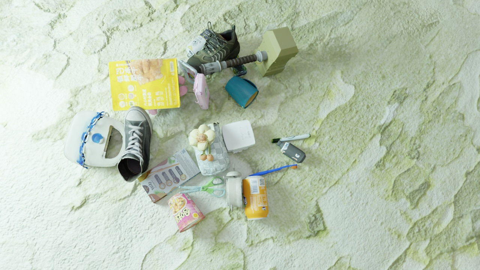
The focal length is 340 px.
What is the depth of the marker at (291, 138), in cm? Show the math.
Opposite edges: (271, 141), (310, 135)
Physical size parallel to the image plane ≈ 14.3 cm
Size in the image = √((310 − 271)² + (141 − 135)²) = 39 px
Distance from the camera = focal length × physical size / size in the image = 340 × 14.3 / 39 = 124.7 cm
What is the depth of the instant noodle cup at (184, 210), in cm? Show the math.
Opposite edges: (173, 195), (193, 226)
Physical size parallel to the image plane ≈ 12.0 cm
Size in the image = √((193 − 173)² + (226 − 195)²) = 37 px
Distance from the camera = focal length × physical size / size in the image = 340 × 12.0 / 37 = 110.3 cm
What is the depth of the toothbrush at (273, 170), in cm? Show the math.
Opposite edges: (249, 175), (297, 165)
Physical size parallel to the image plane ≈ 17.4 cm
Size in the image = √((297 − 249)² + (175 − 165)²) = 49 px
Distance from the camera = focal length × physical size / size in the image = 340 × 17.4 / 49 = 120.7 cm
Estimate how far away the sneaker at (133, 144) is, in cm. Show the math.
Opposite edges: (142, 108), (130, 182)
Physical size parallel to the image plane ≈ 23.9 cm
Size in the image = √((142 − 130)² + (182 − 108)²) = 75 px
Distance from the camera = focal length × physical size / size in the image = 340 × 23.9 / 75 = 108.3 cm
